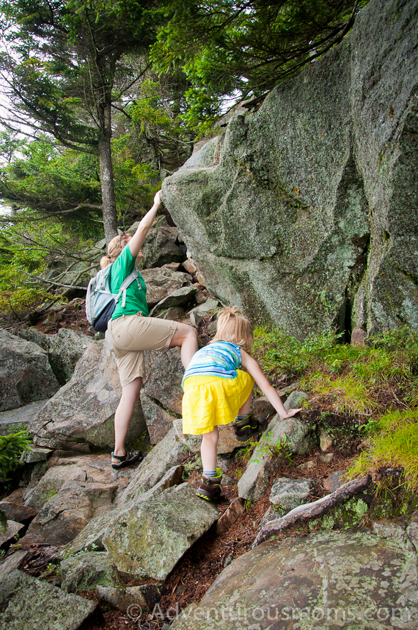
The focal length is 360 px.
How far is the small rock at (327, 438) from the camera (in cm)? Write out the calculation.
Edges: (323, 429), (323, 451)
Real span ≈ 23.4 cm
Apparent span = 451 - 429 = 22 px
Depth = focal length * real span / apparent span = 360 * 23.4 / 22 = 382.9 cm
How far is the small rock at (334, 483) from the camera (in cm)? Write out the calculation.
Edges: (323, 487), (343, 471)
Real span ≈ 22.2 cm
Apparent span = sqrt((343 - 323)^2 + (487 - 471)^2) = 26 px
Depth = focal length * real span / apparent span = 360 * 22.2 / 26 = 307.4 cm
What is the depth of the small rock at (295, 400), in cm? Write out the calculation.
Edges: (301, 391), (286, 410)
Real span ≈ 27.8 cm
Apparent span = sqrt((301 - 286)^2 + (410 - 391)^2) = 24 px
Depth = focal length * real span / apparent span = 360 * 27.8 / 24 = 417.0 cm
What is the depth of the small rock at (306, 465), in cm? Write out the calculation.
Edges: (296, 469), (317, 461)
Real span ≈ 22.6 cm
Apparent span = sqrt((317 - 296)^2 + (469 - 461)^2) = 22 px
Depth = focal length * real span / apparent span = 360 * 22.6 / 22 = 369.8 cm
